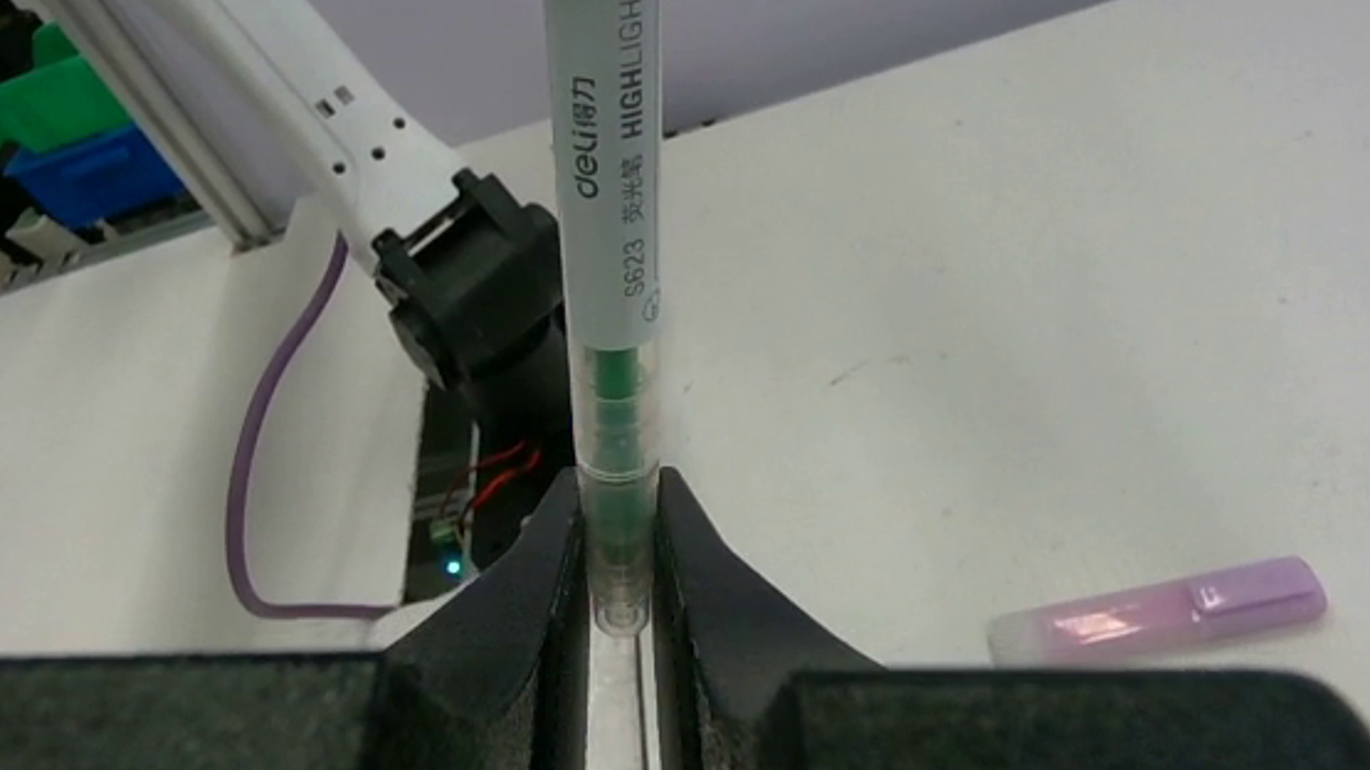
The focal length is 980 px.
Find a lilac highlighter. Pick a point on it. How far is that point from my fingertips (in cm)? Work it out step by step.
Where the fingertips would meet: at (622, 467), depth ~ 14.9 cm
Lilac highlighter: at (1168, 608), depth ~ 36.5 cm
Forward = object depth - fingertip depth = 36.5 - 14.9 = 21.6 cm
Right of the fingertips ~ 20.5 cm
Down from the fingertips ~ 8.0 cm
Straight-line distance = sqrt(forward**2 + right**2 + down**2) = sqrt(21.6**2 + 20.5**2 + 8.0**2) = 30.8 cm
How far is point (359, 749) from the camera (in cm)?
3.2
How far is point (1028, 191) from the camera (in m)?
0.550
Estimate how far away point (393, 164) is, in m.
0.437
